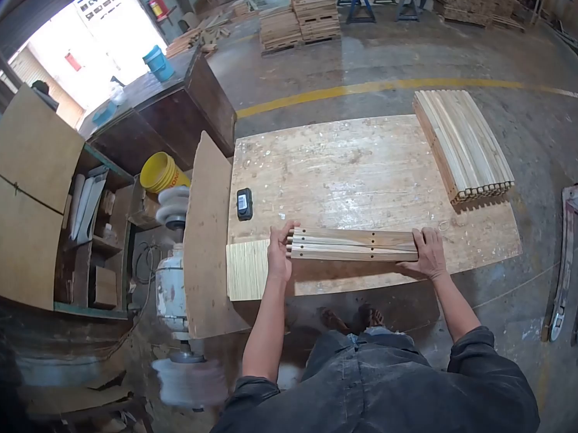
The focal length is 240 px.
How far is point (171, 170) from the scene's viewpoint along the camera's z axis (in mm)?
1623

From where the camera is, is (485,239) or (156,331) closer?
(485,239)

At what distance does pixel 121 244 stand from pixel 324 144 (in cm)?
184.4

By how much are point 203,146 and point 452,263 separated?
820 millimetres

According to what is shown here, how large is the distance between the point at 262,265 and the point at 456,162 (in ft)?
2.231

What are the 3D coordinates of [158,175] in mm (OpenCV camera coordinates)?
(-965, -285, 1546)

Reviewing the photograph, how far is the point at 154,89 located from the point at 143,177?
0.667 m

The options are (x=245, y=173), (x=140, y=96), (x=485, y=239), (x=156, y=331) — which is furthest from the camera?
(x=156, y=331)

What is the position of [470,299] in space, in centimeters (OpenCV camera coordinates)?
(122.5, 59.7, 120.3)

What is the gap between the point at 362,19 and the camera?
226.4 cm

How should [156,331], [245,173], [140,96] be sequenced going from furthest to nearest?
[156,331], [140,96], [245,173]

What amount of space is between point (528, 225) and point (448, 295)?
1639 mm

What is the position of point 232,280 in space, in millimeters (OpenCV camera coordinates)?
(-177, 200, 709)

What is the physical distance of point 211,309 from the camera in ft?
1.964

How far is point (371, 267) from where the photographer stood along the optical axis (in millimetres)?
621

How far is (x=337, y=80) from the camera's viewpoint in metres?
2.014

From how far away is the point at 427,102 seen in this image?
675 millimetres

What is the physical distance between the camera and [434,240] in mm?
549

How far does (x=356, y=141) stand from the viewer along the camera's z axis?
0.776 metres

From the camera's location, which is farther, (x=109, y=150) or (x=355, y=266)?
(x=109, y=150)

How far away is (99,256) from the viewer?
4.422 feet

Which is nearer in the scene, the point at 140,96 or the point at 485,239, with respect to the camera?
the point at 485,239

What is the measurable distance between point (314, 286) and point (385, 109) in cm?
168.5
